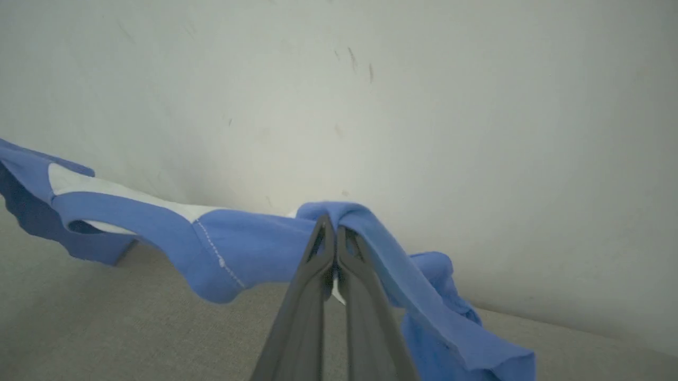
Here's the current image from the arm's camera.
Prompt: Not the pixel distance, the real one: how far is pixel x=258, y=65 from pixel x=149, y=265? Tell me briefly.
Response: Straight line: 273 millimeters.

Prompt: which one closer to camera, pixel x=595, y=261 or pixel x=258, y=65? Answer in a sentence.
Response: Pixel x=258, y=65 is closer.

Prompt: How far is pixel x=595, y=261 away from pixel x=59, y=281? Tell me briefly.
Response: About 655 millimeters, straight-line.

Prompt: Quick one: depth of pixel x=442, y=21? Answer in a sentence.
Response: It's about 207 millimeters away.

